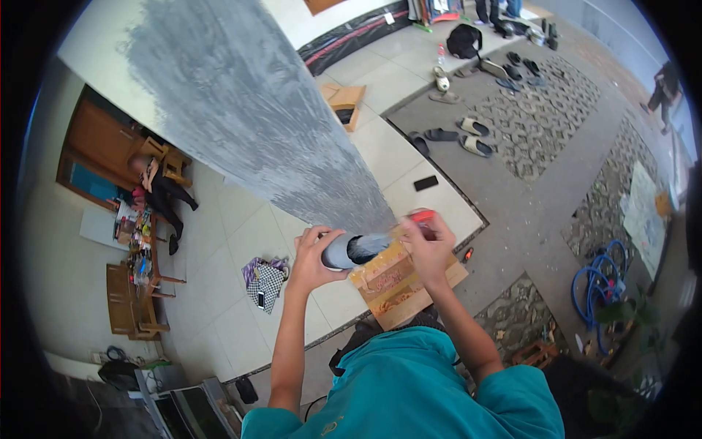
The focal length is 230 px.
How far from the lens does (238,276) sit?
1.61 meters

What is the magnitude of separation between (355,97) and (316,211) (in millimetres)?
1444

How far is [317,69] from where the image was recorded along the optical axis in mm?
2080

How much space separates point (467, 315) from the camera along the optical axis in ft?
1.08

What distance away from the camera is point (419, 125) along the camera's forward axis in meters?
1.56

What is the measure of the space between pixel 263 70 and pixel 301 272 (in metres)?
0.36

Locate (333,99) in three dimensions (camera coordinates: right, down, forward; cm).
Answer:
(-24.0, -101.9, 175.0)

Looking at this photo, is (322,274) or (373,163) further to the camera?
(373,163)

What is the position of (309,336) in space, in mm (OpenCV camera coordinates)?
(-351, 818, 1365)

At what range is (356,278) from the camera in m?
1.34

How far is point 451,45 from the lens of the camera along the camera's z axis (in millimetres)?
1474

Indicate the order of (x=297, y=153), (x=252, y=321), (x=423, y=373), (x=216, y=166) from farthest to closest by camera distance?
(x=252, y=321)
(x=297, y=153)
(x=216, y=166)
(x=423, y=373)

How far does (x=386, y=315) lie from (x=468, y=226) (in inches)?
28.91

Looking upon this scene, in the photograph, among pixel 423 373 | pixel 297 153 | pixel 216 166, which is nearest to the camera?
pixel 423 373

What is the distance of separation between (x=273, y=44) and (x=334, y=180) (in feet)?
1.31

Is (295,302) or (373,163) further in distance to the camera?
(373,163)

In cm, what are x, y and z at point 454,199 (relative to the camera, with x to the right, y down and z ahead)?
(59.9, -11.4, 134.6)

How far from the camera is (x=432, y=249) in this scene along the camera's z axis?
0.33m

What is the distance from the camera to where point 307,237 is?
0.44 m

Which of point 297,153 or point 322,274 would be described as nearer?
point 322,274

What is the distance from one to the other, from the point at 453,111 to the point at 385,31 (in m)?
1.45

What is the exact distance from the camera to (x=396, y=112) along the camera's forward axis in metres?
1.69

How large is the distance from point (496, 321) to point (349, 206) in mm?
1155
